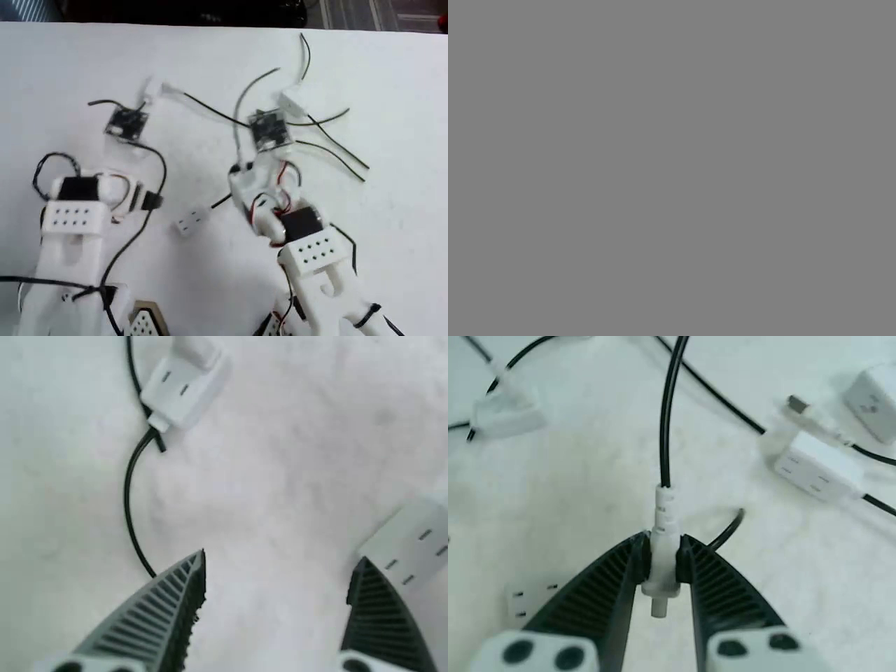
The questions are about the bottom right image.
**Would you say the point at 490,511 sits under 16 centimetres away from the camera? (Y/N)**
N

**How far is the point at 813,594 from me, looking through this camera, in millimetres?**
Its depth is about 198 millimetres.

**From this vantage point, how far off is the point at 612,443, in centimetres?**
Maybe 23.6 centimetres.

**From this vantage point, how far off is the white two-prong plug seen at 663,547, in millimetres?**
I'd say 133 millimetres.

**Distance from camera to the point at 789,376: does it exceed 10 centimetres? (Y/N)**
Y

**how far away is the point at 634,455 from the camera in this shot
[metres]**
It's roughly 0.233 metres from the lens.

